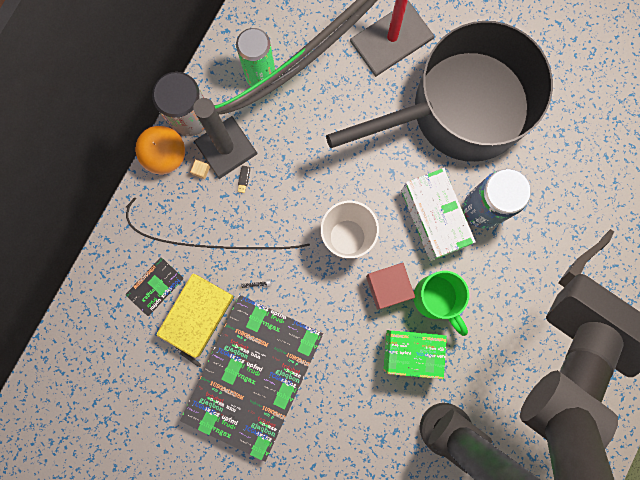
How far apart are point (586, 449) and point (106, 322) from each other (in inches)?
30.95

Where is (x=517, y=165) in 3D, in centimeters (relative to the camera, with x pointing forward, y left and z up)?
(111.3, -33.5, 12.6)

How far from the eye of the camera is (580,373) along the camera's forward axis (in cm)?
64.7

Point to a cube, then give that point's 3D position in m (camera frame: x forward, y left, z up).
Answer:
(390, 286), at (1.030, -0.111, -0.073)

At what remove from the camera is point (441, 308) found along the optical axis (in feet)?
3.542

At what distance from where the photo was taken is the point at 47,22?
101.9 cm

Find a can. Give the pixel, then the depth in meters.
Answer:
(178, 102), 1.015 meters

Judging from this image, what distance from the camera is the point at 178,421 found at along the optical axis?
3.485 ft

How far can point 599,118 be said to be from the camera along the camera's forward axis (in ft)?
3.685

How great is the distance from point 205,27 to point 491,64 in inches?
31.13

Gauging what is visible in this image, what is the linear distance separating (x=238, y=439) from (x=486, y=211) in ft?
1.712

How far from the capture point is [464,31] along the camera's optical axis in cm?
104.4

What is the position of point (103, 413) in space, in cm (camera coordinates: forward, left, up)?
(106.4, 35.1, -28.1)

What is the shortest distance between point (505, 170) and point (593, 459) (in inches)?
20.23

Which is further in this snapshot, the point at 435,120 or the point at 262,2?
the point at 262,2

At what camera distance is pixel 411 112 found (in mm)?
1001

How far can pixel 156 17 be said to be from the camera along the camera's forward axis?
1.352m

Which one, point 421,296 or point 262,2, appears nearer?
point 421,296

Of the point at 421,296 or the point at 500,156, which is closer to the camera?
the point at 421,296
